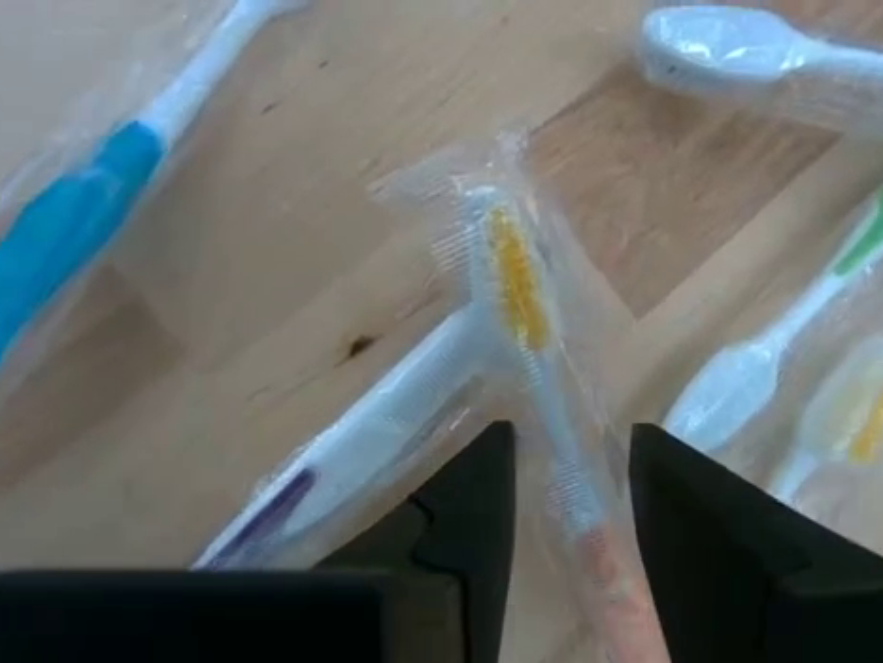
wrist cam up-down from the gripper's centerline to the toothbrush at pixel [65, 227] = Up: 1.5 inches
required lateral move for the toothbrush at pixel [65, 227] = Left
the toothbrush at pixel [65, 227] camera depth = 3.7 inches
